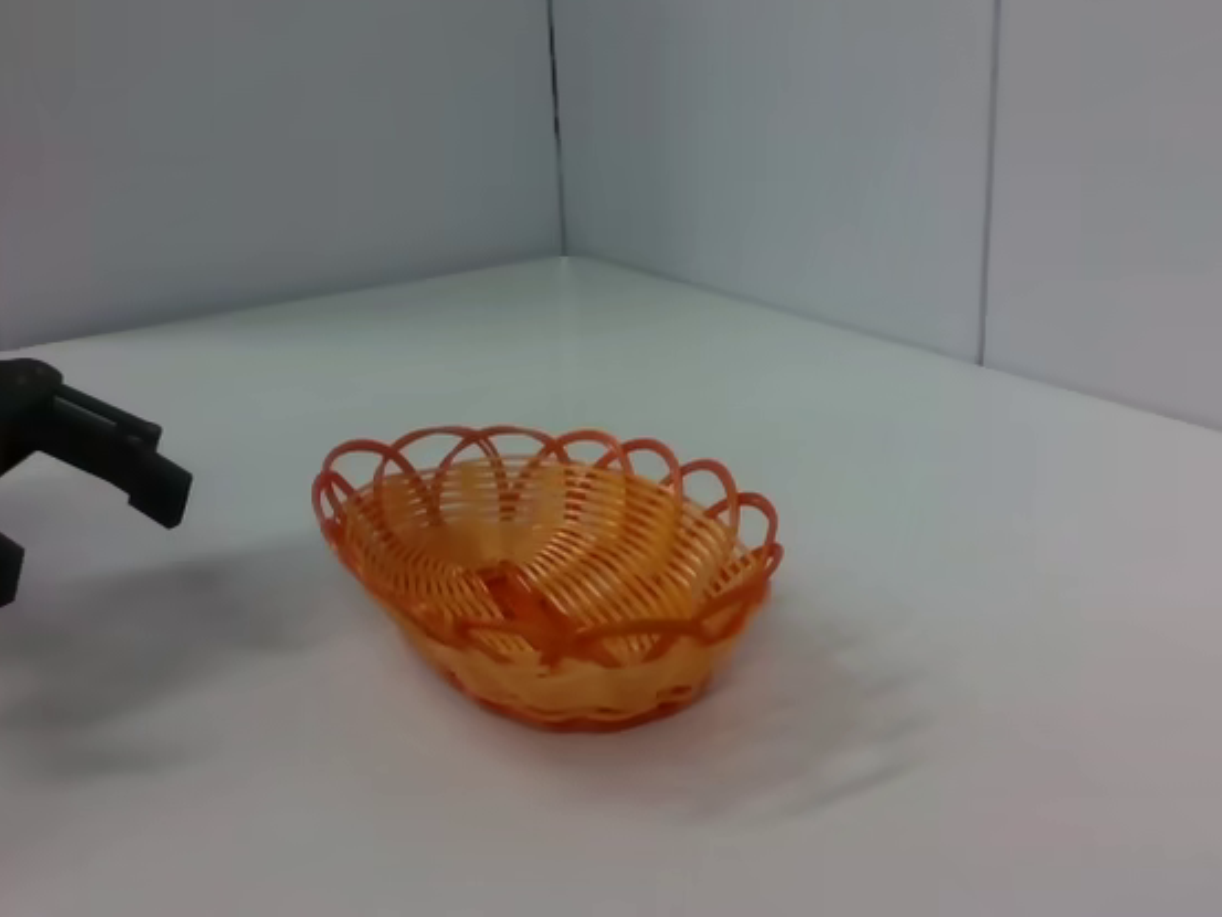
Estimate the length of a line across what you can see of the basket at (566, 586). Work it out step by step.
Real size: about 12.5 cm
Edge pixels: (350, 568), (767, 590)
Size in the image = sqrt((767 - 350)^2 + (590 - 568)^2) = 418 px
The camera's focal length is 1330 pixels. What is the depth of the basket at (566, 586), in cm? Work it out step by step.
Distance from the camera = focal length * real size / size in the image = 1330 * 12.5 / 418 = 39.8 cm
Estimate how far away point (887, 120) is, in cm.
70.9
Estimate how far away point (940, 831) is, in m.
0.321
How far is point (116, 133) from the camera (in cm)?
84.9
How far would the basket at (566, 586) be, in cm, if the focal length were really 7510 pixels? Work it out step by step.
Distance from the camera = focal length * real size / size in the image = 7510 * 12.5 / 418 = 224.6 cm
